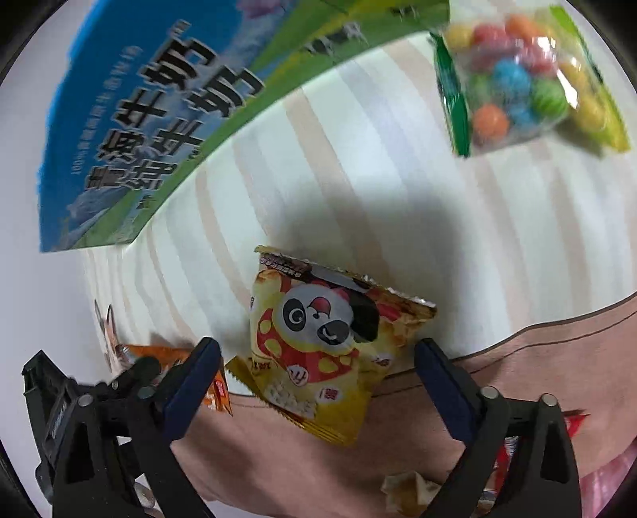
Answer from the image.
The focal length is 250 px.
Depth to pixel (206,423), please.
Depth: 0.179 meters.

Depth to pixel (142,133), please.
Depth: 0.096 meters.

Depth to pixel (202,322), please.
Depth: 0.143 meters.

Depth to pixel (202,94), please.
Depth: 0.092 meters.

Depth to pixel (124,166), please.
Depth: 0.111 meters.

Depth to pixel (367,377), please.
Depth: 0.099 meters.

